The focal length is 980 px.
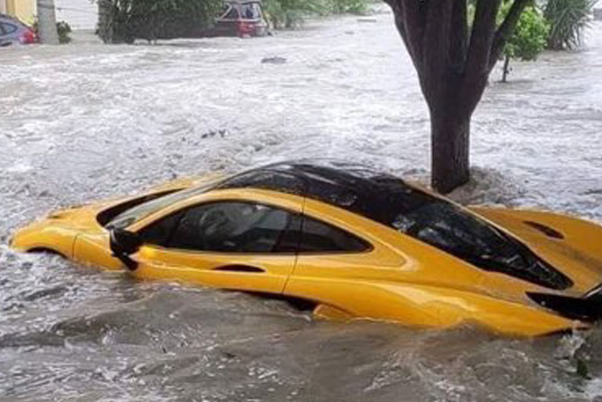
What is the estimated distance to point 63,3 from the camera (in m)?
36.2

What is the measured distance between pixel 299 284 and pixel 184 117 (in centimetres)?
1146

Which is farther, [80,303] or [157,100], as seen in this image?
[157,100]

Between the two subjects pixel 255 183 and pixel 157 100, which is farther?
pixel 157 100

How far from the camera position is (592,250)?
19.9 feet

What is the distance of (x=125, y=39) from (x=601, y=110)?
18.1 meters

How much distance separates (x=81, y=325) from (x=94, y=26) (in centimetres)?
3233

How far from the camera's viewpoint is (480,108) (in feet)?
57.9

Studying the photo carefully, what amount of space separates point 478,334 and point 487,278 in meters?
0.36

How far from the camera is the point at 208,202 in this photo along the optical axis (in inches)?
244

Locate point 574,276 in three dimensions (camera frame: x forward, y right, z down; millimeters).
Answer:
(5519, 1536, 426)

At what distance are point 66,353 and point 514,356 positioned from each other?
8.34 feet

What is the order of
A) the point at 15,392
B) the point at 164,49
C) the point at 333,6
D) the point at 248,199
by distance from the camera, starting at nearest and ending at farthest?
the point at 15,392
the point at 248,199
the point at 164,49
the point at 333,6

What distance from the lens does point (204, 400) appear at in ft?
16.2

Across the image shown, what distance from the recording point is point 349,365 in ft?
17.1

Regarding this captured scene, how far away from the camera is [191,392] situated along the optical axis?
5014mm

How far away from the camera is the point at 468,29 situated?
11.1 meters

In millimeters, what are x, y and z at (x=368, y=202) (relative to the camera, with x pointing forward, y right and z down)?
(5848, 400, 7)

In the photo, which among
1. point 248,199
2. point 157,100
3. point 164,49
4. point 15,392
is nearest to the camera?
point 15,392

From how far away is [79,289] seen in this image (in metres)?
6.53

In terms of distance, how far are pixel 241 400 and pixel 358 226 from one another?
127 centimetres

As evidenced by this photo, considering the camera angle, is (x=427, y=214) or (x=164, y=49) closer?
(x=427, y=214)

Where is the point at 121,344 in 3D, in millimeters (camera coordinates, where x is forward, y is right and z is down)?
(5817, -1063, 847)
